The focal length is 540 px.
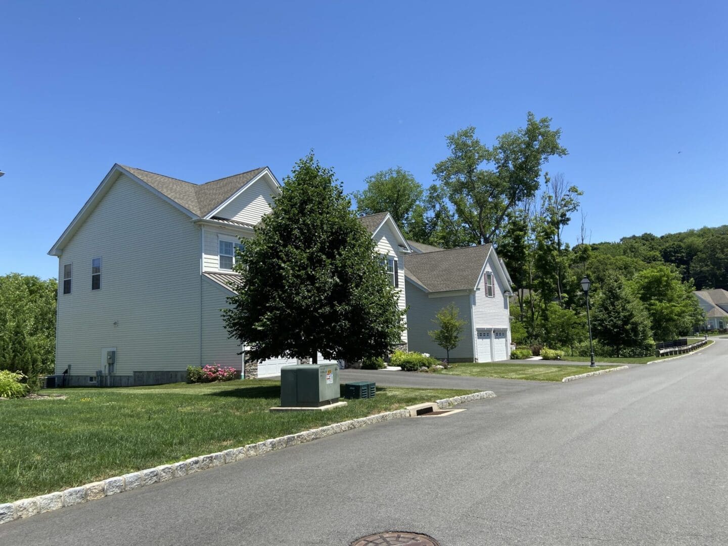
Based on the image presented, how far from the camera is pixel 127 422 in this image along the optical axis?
1045 centimetres

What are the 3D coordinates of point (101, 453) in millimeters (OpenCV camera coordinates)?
(-3825, 2630, 7875)

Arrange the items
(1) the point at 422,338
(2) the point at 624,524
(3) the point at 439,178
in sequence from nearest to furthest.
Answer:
(2) the point at 624,524
(1) the point at 422,338
(3) the point at 439,178

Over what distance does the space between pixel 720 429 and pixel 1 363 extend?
1905 centimetres

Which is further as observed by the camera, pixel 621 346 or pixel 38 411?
pixel 621 346

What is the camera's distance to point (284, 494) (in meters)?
6.33

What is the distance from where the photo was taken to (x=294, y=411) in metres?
12.0

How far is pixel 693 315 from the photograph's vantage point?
7400 cm

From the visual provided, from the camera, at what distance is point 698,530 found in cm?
485

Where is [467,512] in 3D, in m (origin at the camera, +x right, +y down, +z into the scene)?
(1.04, 2.39, 5.38)

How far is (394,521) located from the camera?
5.20 m

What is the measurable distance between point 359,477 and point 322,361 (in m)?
19.1

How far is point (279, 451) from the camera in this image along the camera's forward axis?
9.09m

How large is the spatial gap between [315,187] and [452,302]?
1843 cm

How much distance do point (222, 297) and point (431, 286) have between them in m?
16.8

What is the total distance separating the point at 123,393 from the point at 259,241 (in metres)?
6.92

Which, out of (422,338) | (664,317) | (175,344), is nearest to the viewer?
(175,344)

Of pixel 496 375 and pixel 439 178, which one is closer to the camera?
pixel 496 375

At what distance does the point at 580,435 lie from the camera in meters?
9.42

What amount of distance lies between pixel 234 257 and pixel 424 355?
37.4 feet

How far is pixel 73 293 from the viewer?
28.7 m

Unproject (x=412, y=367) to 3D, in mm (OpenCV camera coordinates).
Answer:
(2444, 4748, 27031)

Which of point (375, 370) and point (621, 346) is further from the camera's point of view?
point (621, 346)
